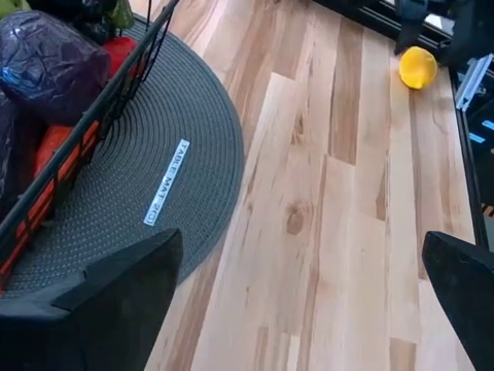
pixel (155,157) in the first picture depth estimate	33.5 cm
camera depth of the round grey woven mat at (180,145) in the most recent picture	34.8 cm
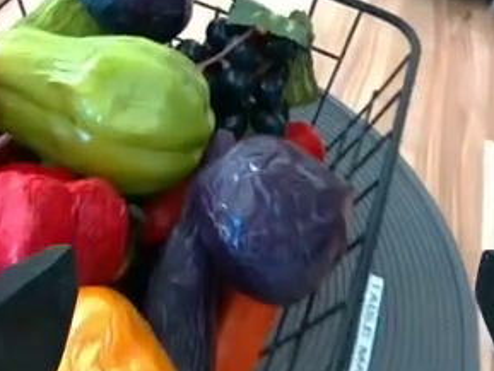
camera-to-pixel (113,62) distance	21.8 cm
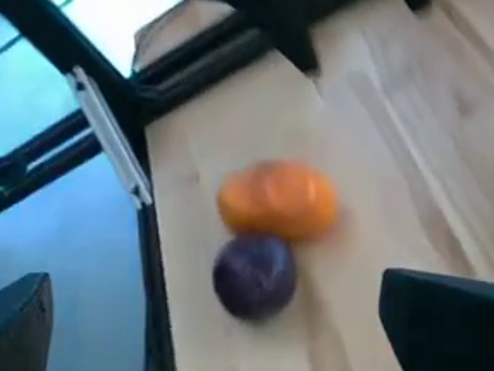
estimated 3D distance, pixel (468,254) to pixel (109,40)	39.1 cm
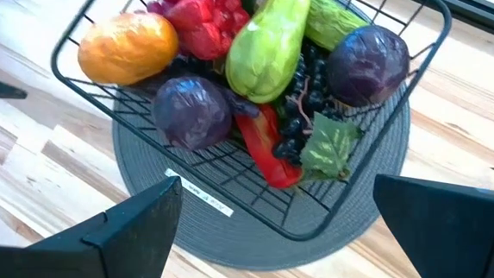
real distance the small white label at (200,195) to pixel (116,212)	27.8 cm
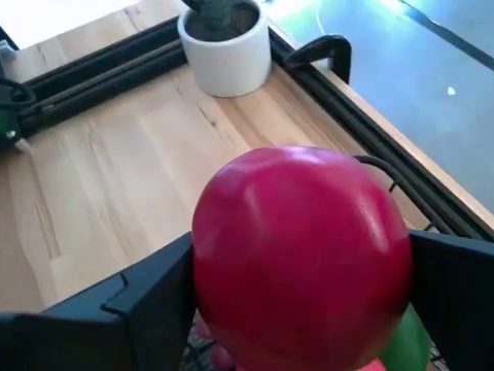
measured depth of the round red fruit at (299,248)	7.4 cm
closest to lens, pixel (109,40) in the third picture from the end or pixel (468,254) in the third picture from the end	Pixel (468,254) in the third picture from the end
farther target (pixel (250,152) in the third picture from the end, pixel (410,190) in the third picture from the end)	Pixel (250,152) in the third picture from the end
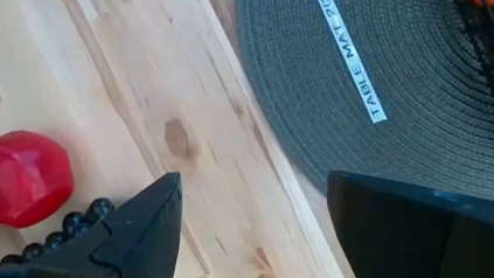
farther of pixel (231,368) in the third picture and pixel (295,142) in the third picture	Pixel (295,142) in the third picture
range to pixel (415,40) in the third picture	50.1 cm
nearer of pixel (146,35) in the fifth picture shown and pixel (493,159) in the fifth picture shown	Pixel (146,35) in the fifth picture shown
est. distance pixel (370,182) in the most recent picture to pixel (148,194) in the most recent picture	5.2 cm
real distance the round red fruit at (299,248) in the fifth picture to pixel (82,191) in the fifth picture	34.2 cm
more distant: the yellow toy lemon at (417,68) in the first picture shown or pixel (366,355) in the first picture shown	The yellow toy lemon at (417,68) in the first picture shown
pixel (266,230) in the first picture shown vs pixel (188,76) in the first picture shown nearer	Pixel (266,230) in the first picture shown
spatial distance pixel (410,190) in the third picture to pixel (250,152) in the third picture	15.2 cm
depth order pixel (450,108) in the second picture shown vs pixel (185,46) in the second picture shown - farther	Pixel (450,108) in the second picture shown
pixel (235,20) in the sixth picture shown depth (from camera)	26.2 cm
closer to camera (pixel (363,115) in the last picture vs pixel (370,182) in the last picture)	Pixel (370,182) in the last picture
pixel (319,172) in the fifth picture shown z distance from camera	8.0 cm
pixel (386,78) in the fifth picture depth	154.6 cm
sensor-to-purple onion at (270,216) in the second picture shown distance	19.6 cm
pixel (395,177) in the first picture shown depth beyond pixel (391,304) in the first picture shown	8.4 cm
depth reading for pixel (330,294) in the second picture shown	32.9 cm
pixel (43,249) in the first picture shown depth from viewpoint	27.3 cm
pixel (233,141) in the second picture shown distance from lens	25.5 cm
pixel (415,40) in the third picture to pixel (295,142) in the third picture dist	13.1 cm
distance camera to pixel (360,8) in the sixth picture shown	25.4 cm
